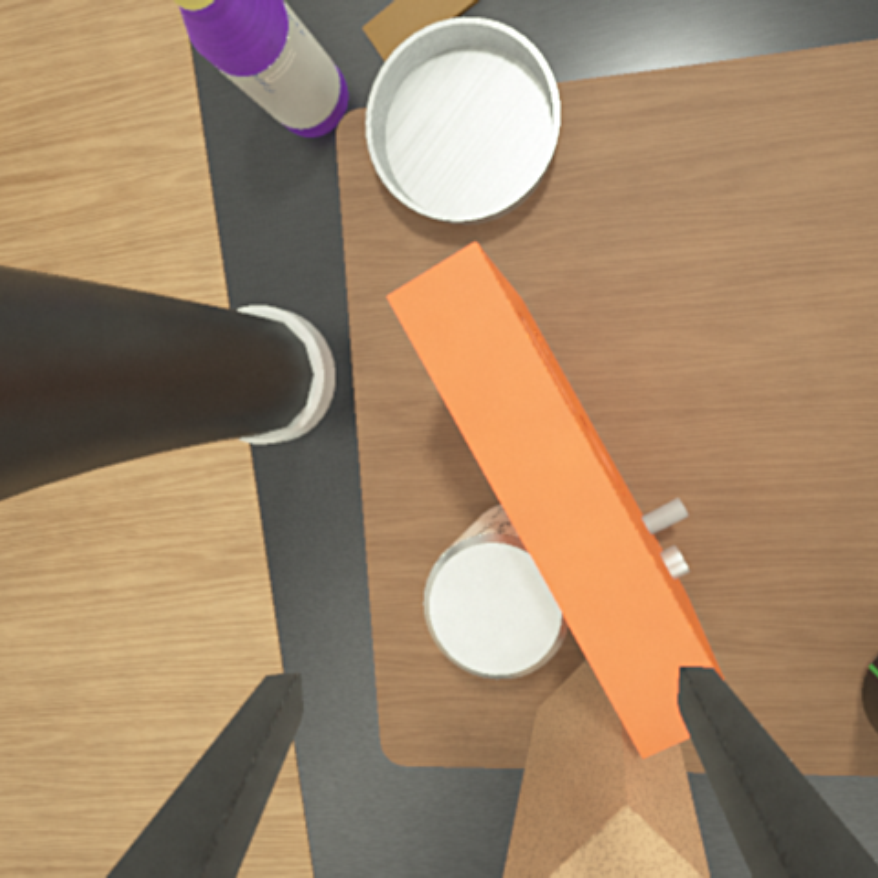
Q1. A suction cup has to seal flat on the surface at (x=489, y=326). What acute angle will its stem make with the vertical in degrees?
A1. ~0 degrees

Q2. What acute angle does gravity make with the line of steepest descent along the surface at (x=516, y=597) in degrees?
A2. ~90 degrees

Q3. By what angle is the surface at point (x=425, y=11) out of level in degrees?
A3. ~0 degrees

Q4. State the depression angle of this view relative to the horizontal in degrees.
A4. ~76 degrees

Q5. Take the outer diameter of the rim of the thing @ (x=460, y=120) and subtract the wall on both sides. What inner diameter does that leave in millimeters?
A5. ~112 mm

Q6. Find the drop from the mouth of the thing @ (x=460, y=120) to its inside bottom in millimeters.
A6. ~21 mm

